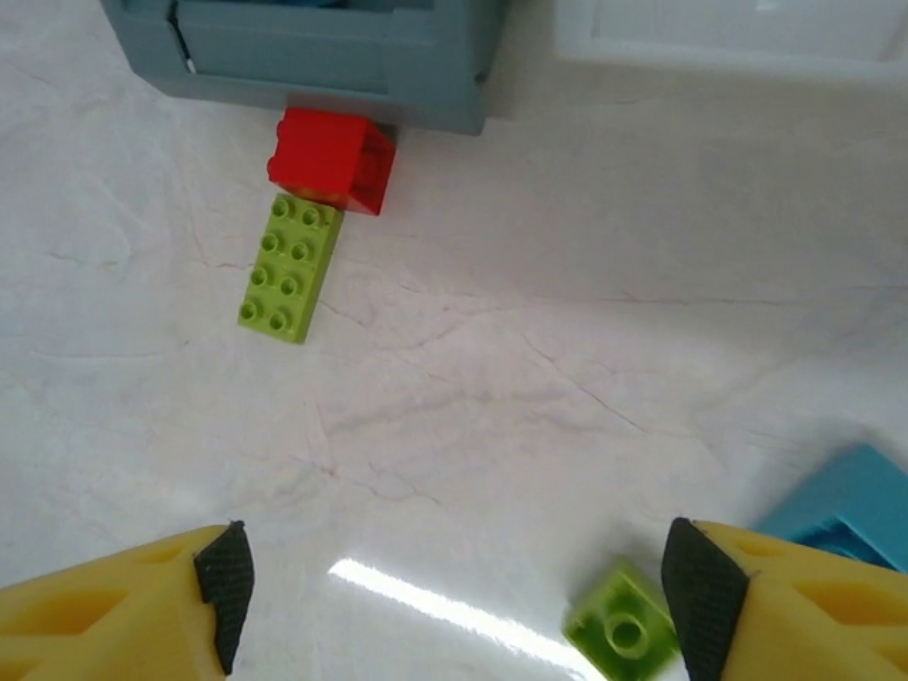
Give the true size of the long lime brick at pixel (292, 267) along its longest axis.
~0.061 m
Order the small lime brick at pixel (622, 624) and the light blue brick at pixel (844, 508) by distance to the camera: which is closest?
the light blue brick
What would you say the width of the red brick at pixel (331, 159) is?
~0.049 m
